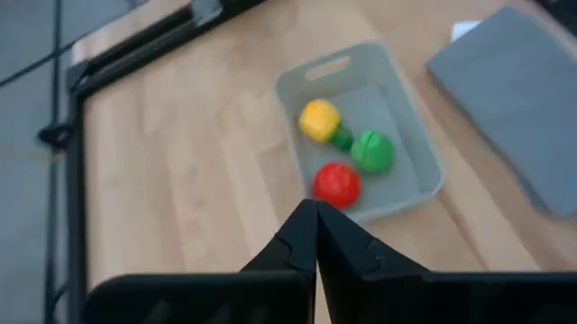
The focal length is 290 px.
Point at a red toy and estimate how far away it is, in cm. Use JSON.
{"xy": [337, 183], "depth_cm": 32.5}
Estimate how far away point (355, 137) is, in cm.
38.0
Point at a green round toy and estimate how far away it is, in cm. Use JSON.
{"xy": [371, 149], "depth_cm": 31.5}
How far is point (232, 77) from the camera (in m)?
0.482
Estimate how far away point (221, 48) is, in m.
0.513
